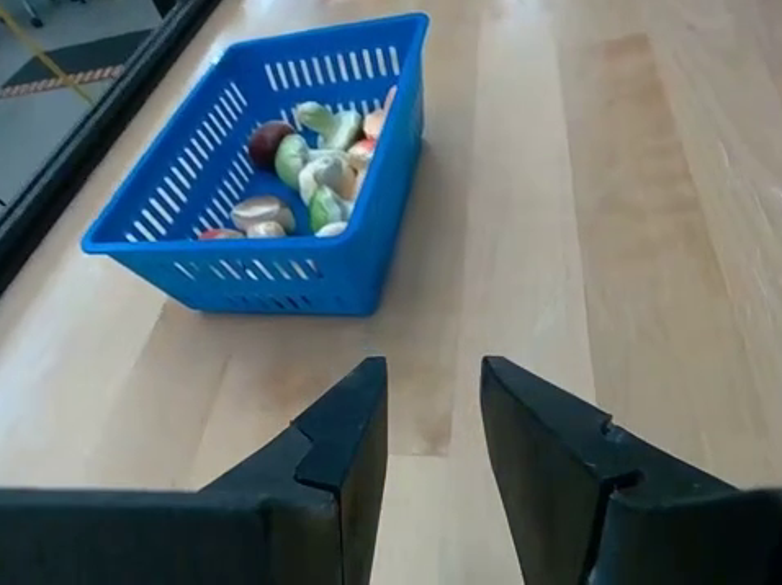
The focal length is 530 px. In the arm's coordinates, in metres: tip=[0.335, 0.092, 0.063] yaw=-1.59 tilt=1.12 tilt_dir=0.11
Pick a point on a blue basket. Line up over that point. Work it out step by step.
Blue basket: pixel (337, 64)
Where the gripper would land: (482, 513)
Gap right in the picture ~ -0.042 m
Gap up in the picture ~ 0.212 m
Picture right, in the arm's axes = (cos(yaw), sin(yaw)) = (cos(-1.59), sin(-1.59)) = (-0.019, -1.000)
Picture up, in the arm's axes = (-sin(yaw), cos(yaw)) = (1.000, -0.019)
Move = gap right * picture right + gap up * picture up = -0.042 * (-0.019, -1.000) + 0.212 * (1.000, -0.019) = (0.213, 0.038) m
New position = tip + move = (0.335, 0.092) + (0.213, 0.038) = (0.548, 0.130) m
Length of the move = sqrt(0.213**2 + 0.038**2) = 0.216 m
Lined up before the move (within 0.02 m)? 0.216 >= 0.02, so no
